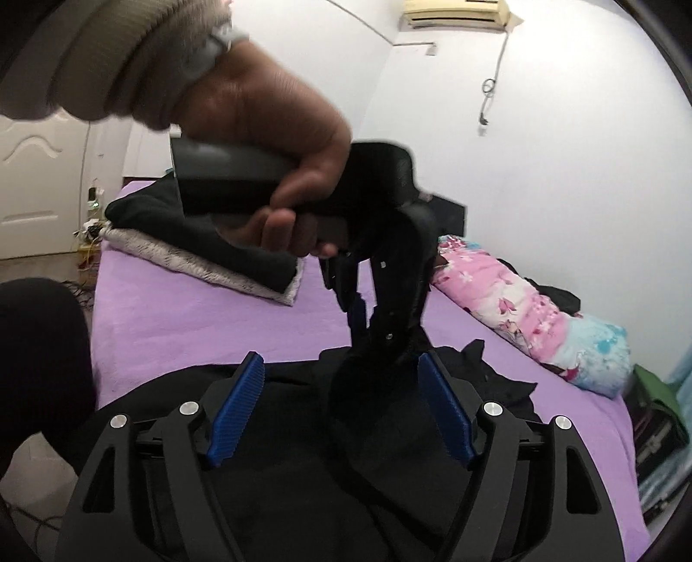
Input: How far away from the viewer does point [365, 87] sit? Measure in centimeters. Answer in JSON.
Output: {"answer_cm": 158.4}
Input: Find the floral quilt and give the pixel. Answer in JSON.
Output: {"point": [532, 320]}
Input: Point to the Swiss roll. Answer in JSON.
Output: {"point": null}
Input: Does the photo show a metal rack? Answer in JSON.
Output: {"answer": false}
Input: What distance separates point [461, 329] from the camera? Measure in centimeters. Answer in JSON.
Output: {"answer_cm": 74.4}
